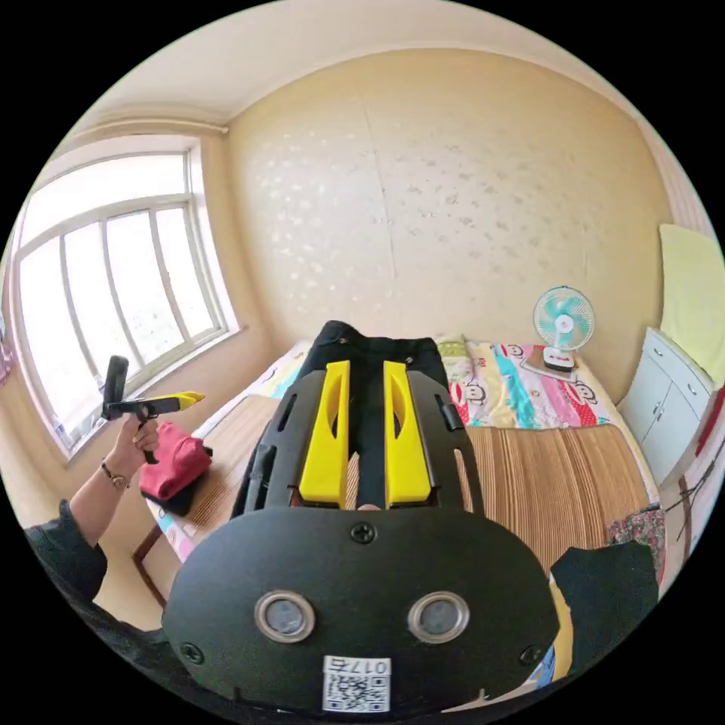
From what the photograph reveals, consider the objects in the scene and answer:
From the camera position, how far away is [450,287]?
1.300 m

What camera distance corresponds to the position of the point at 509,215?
35.58 inches

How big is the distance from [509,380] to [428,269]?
873 mm

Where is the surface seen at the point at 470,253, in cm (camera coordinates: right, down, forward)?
(71.8, -75.3, 113.7)

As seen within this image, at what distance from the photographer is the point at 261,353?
202.9cm

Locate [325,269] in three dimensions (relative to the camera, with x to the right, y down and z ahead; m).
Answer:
(-0.270, -0.793, 1.559)

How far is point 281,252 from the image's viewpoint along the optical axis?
1.606 meters

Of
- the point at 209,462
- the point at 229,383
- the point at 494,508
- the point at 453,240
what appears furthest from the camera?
the point at 229,383

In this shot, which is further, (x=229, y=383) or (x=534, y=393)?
(x=229, y=383)

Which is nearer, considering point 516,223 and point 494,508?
point 494,508

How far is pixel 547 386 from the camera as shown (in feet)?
2.898

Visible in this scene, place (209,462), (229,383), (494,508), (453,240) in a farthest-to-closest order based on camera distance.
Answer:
(229,383) > (453,240) > (209,462) > (494,508)

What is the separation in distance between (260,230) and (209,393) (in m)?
1.513

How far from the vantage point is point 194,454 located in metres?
0.684

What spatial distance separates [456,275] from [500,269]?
0.304 meters

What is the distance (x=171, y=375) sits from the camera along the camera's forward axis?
4.048 feet

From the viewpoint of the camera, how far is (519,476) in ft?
1.856

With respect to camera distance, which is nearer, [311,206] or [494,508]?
[494,508]

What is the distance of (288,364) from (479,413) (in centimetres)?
136.4

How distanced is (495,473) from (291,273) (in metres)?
1.930

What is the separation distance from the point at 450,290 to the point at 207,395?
2058 mm

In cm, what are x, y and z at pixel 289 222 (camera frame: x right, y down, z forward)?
(-57.9, -121.4, 144.0)

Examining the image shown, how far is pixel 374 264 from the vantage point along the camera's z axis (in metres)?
1.410
